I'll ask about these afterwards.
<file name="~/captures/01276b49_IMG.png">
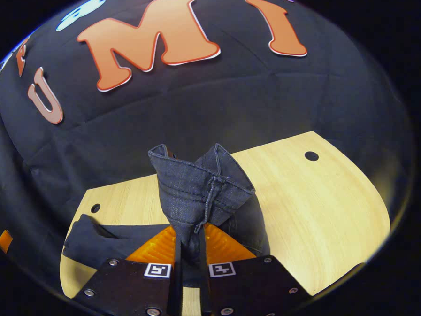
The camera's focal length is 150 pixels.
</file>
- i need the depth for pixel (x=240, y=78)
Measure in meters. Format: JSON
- {"answer_m": 0.376}
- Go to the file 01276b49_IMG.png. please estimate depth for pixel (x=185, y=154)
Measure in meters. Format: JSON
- {"answer_m": 0.495}
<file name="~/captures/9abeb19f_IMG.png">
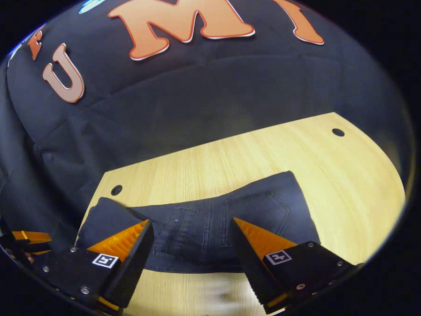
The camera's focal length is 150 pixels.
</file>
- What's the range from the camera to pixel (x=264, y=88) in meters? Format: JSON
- {"answer_m": 0.410}
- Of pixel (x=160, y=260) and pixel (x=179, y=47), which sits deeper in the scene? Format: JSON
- {"answer": "pixel (x=179, y=47)"}
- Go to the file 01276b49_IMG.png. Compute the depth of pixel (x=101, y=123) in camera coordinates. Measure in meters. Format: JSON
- {"answer_m": 0.398}
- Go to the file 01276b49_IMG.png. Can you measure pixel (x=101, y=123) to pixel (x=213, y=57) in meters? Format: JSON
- {"answer_m": 0.427}
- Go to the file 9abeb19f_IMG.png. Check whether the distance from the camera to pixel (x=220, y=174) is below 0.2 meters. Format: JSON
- {"answer": false}
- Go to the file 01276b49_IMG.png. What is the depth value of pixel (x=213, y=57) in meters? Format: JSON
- {"answer_m": 0.319}
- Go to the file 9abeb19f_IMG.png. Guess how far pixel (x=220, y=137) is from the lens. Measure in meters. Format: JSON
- {"answer_m": 0.544}
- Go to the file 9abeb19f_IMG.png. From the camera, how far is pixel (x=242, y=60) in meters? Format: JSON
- {"answer_m": 0.336}
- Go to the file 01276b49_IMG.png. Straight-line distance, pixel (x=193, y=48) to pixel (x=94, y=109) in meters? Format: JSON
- {"answer_m": 0.373}
